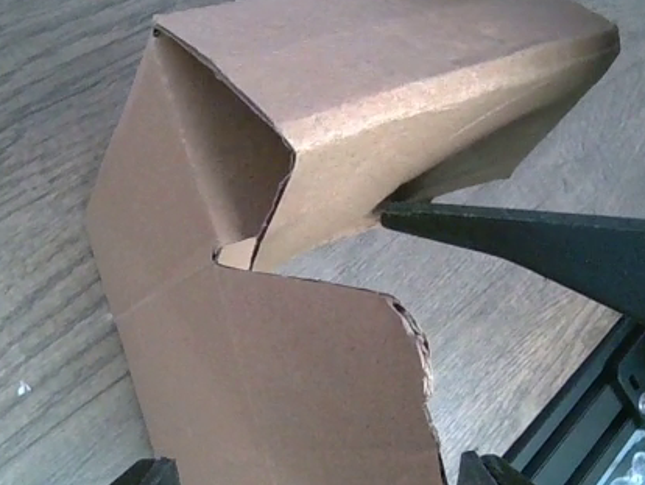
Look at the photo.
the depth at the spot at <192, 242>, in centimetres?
Around 14.6 cm.
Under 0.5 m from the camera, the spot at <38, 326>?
Yes.
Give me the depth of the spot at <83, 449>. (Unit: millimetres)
Around 271 mm.
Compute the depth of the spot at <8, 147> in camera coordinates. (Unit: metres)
Around 0.280 m.
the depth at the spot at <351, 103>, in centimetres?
Around 10.9 cm.
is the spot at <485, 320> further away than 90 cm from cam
No.
